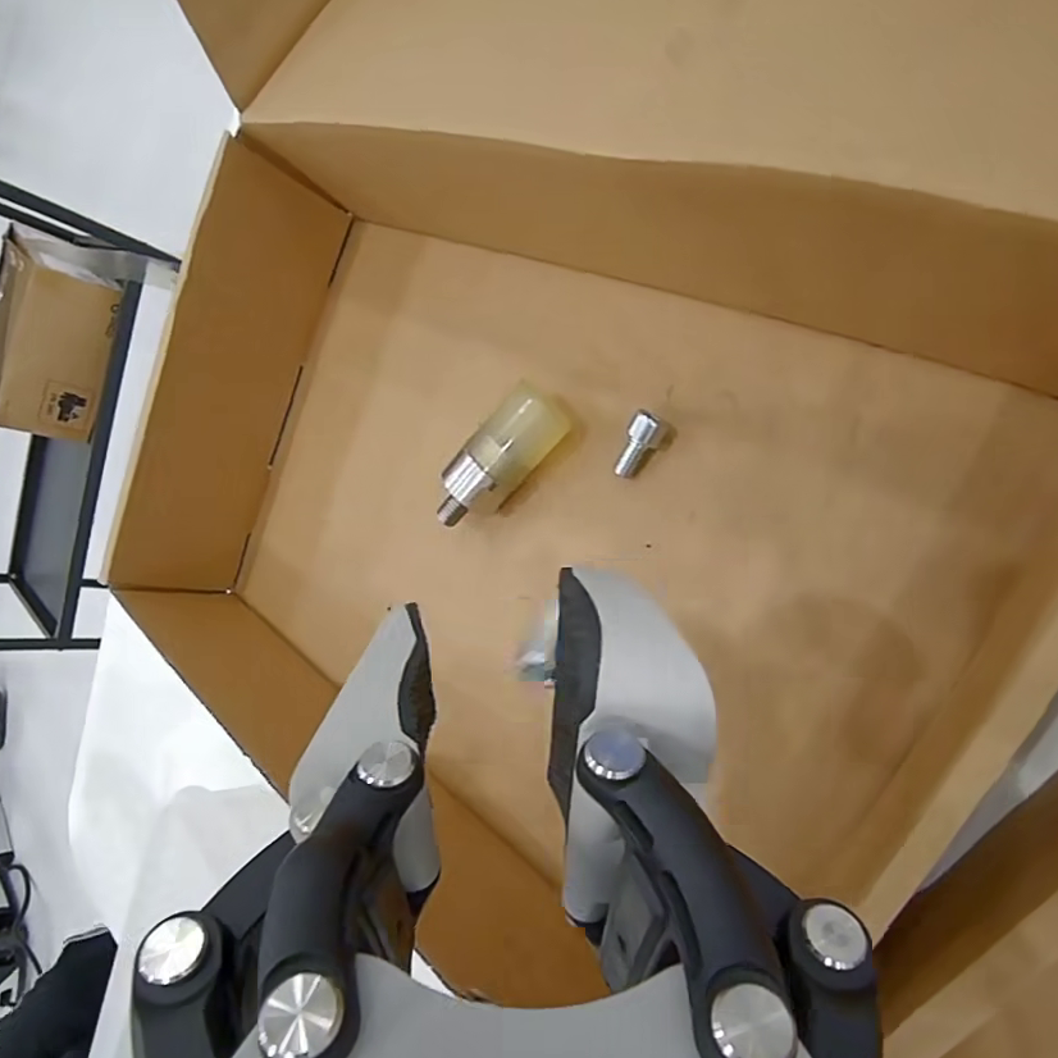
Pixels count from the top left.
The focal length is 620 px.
Query: what's the real distance the capped metal cylinder at (506, 448) to the small bolt at (644, 443)
Result: Around 0.052 m.
Query: What's the grasp width for the capped metal cylinder?
Result: Around 0.026 m.
Query: How long is the capped metal cylinder physically?
Result: Around 0.064 m.
Query: Distance of the small bolt from the lens?
Result: Around 0.204 m.
